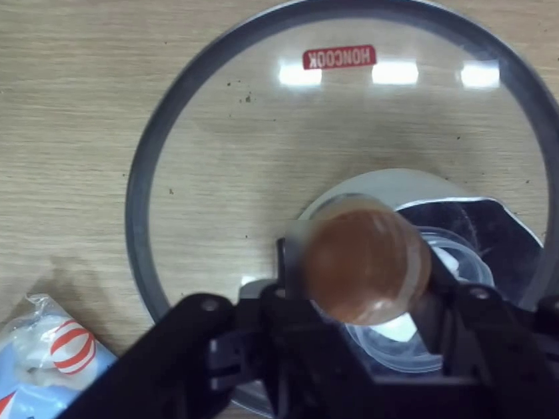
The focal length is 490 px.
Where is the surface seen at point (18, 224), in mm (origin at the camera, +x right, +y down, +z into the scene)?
(-173, 10, 320)

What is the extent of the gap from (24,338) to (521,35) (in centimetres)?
38.5

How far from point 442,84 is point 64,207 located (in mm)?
268

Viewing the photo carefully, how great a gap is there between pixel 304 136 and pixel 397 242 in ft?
0.651

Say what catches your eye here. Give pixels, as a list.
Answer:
- legible label (339, 58)
- glass lid (354, 144)

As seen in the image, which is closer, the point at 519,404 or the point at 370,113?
the point at 519,404

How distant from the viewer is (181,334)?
0.106 metres

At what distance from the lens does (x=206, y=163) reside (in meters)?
0.328

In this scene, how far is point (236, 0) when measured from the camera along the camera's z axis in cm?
30.1

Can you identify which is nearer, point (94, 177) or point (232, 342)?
point (232, 342)

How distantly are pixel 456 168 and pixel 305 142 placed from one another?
114 millimetres

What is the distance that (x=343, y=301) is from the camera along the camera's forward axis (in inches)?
5.68

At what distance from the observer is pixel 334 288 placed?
0.145 metres

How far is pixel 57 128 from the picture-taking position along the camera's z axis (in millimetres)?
307

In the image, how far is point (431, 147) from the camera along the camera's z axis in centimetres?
35.0

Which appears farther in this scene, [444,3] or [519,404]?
[444,3]

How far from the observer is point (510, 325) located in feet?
0.348

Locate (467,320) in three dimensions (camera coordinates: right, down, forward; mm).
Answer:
(44, 26, 116)
